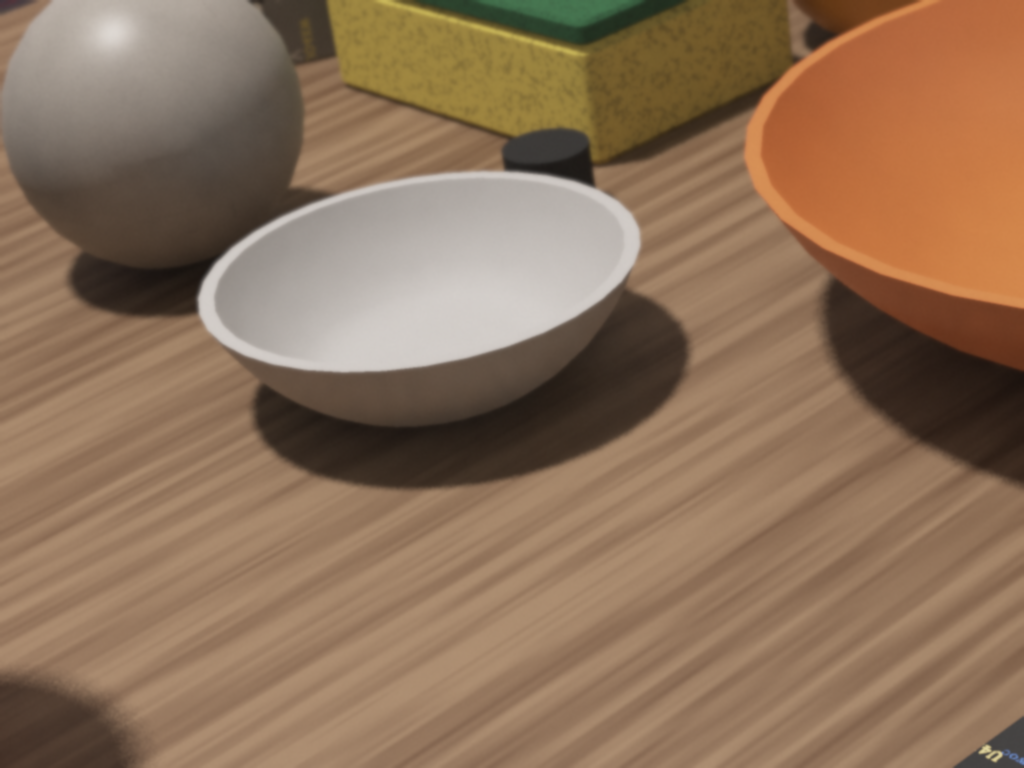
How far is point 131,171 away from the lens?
486 mm

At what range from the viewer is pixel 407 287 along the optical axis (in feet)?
1.580

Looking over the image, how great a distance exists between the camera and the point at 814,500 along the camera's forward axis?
1.313 ft

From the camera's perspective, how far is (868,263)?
392mm

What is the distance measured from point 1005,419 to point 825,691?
0.085m

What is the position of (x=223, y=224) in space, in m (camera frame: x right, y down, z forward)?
(-0.062, -0.034, 0.501)

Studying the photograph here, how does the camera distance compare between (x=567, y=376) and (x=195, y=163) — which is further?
(x=195, y=163)

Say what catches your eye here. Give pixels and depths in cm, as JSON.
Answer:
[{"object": "bowl", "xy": [423, 294], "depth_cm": 48.1}]

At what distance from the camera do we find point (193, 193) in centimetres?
49.1

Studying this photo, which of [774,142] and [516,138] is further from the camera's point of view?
[516,138]

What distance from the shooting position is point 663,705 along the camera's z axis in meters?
0.355

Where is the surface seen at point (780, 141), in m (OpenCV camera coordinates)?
(0.053, -0.048, 0.455)

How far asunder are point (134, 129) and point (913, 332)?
166 mm

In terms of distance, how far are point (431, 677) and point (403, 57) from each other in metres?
0.250

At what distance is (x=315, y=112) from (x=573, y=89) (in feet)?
0.300

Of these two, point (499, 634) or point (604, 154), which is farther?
point (604, 154)

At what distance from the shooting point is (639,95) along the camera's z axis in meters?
0.541

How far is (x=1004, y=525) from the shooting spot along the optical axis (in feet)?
1.263
